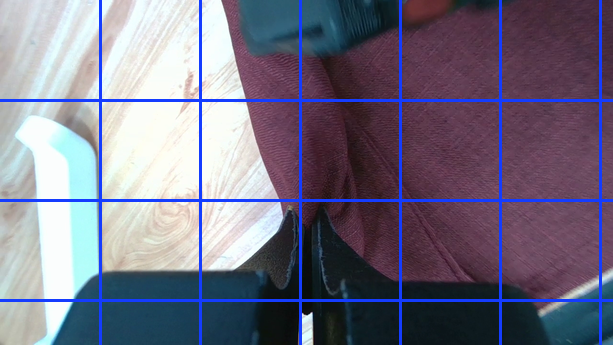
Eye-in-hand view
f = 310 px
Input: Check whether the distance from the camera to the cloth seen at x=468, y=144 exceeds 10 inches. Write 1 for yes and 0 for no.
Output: 0
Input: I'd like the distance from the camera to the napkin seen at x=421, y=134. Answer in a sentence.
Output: It's about 5.6 inches away.
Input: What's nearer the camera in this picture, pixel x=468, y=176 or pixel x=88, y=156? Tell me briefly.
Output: Closer: pixel x=468, y=176
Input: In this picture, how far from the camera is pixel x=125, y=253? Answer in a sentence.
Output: That's 8.5 inches.
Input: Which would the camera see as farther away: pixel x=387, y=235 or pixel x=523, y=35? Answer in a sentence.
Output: Pixel x=387, y=235 is deeper.
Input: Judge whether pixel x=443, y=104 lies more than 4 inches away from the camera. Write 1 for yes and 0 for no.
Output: 1
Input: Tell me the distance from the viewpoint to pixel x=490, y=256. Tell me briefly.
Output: Looks like 5.6 inches.
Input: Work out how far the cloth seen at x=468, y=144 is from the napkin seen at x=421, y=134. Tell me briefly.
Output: Around 0.8 inches.
